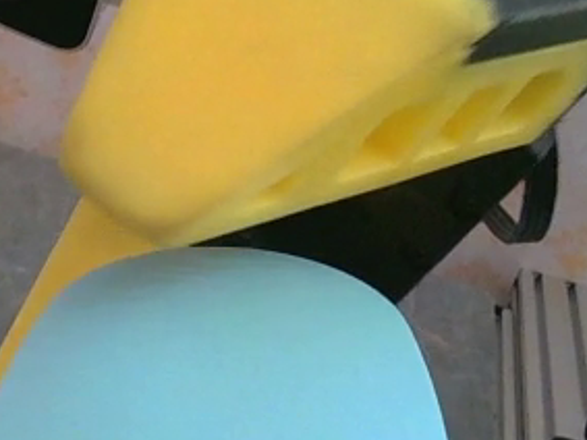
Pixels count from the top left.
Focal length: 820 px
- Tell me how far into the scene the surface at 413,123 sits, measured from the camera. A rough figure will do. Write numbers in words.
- nine centimetres
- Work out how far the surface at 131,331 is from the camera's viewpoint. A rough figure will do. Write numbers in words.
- eight centimetres
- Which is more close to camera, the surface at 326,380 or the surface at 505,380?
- the surface at 326,380
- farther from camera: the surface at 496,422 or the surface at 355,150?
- the surface at 496,422
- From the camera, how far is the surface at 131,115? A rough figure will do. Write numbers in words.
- eight centimetres
